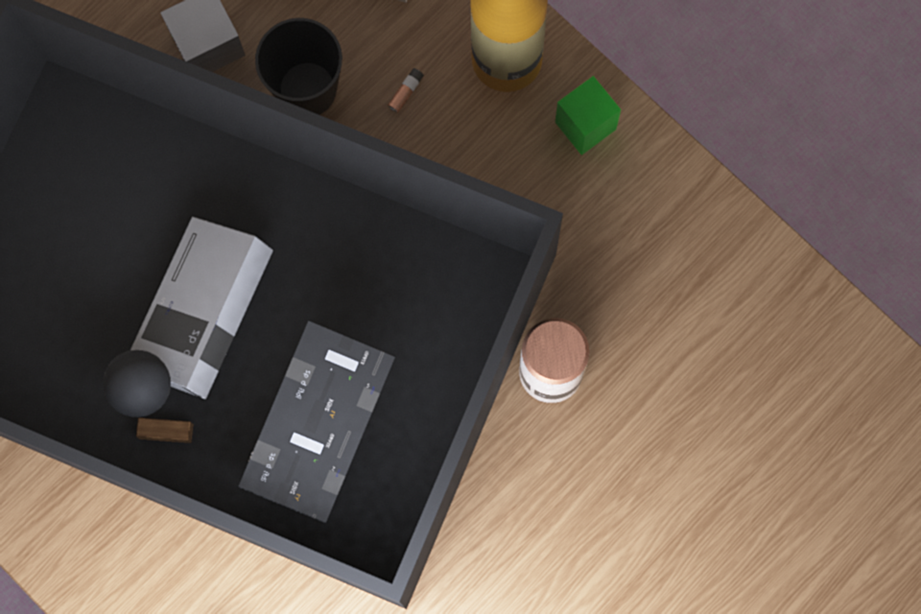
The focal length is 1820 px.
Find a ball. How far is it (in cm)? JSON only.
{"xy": [136, 383], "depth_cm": 177.6}
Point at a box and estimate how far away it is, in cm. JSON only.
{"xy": [202, 302], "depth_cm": 184.6}
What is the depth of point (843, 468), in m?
1.86
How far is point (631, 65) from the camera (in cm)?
279.4
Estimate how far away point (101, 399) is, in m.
1.89
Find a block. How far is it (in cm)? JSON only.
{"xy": [164, 430], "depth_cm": 185.6}
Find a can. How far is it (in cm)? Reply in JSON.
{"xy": [554, 360], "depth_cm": 176.8}
